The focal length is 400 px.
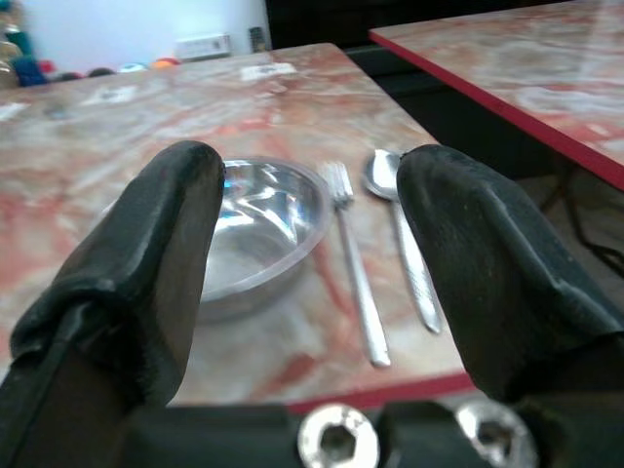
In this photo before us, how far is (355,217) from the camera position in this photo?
0.968 feet

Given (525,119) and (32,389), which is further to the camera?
(525,119)

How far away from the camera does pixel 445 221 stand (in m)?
0.076

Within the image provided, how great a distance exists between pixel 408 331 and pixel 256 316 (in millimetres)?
87

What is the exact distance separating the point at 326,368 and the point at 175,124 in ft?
1.415

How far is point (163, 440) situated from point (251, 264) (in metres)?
0.216

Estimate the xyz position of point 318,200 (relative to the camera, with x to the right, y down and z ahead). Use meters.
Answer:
(0.006, -0.016, 0.257)

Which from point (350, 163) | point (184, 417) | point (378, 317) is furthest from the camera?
point (350, 163)

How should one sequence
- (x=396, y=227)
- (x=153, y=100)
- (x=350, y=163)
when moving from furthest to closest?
(x=153, y=100)
(x=350, y=163)
(x=396, y=227)

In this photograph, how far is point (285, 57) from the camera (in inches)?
31.13

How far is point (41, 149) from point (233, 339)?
44.7 cm

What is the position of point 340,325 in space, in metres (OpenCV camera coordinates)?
(0.018, 0.057, 0.224)

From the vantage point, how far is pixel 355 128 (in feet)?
1.490

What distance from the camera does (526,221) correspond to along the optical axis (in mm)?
60

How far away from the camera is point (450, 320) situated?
7.8 cm

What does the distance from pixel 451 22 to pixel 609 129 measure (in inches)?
25.44

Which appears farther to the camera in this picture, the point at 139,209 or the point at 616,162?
the point at 616,162

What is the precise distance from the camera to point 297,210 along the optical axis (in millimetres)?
270

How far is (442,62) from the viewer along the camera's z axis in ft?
2.298

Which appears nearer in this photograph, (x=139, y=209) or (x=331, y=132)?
(x=139, y=209)

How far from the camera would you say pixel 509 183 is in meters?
0.068

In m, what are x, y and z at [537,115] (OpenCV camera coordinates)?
(0.252, -0.121, 0.433)

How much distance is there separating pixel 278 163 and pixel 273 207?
0.031 m
